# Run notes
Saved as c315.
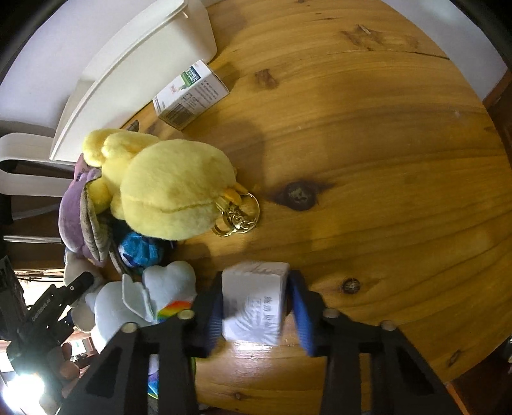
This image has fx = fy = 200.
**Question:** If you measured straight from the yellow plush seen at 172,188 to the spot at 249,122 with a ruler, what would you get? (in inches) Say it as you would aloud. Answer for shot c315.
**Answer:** four inches

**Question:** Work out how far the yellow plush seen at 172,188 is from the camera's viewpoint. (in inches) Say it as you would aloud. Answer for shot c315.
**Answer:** four inches

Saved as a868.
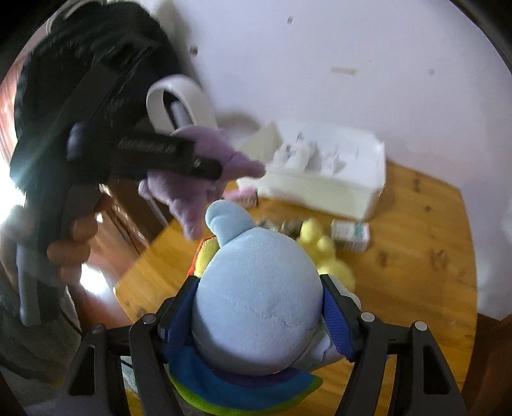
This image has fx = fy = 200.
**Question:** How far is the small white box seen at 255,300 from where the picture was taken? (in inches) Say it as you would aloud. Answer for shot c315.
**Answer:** four inches

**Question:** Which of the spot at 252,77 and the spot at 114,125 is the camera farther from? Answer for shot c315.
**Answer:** the spot at 114,125

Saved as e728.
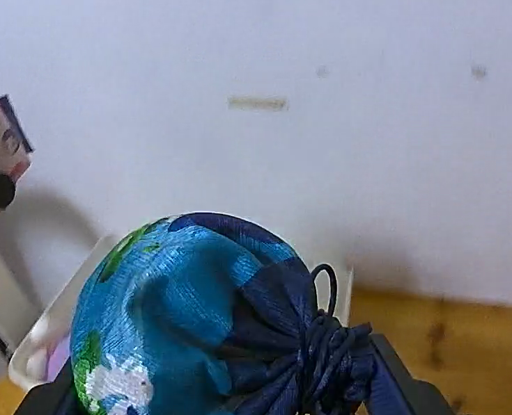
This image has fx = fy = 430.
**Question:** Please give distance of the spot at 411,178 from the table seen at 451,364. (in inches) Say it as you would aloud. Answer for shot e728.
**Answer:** eight inches

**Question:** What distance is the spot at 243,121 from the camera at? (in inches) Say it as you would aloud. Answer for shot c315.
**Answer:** six inches

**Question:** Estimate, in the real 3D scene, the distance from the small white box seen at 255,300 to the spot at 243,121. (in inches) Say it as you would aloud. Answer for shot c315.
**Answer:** six inches

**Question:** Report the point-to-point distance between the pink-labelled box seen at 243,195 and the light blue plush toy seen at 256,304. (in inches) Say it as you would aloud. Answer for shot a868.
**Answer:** thirteen inches

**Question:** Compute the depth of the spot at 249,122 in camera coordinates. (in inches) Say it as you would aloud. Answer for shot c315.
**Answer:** six inches

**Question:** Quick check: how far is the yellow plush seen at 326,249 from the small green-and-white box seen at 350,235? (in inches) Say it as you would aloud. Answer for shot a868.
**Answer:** three inches

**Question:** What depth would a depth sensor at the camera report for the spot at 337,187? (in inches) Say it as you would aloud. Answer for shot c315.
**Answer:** five inches

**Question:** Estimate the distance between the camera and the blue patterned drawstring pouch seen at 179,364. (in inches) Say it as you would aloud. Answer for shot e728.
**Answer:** three inches

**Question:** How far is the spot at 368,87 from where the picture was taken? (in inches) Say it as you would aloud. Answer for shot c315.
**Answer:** five inches

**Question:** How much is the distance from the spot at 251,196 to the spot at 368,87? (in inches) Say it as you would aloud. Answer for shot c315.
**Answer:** six inches

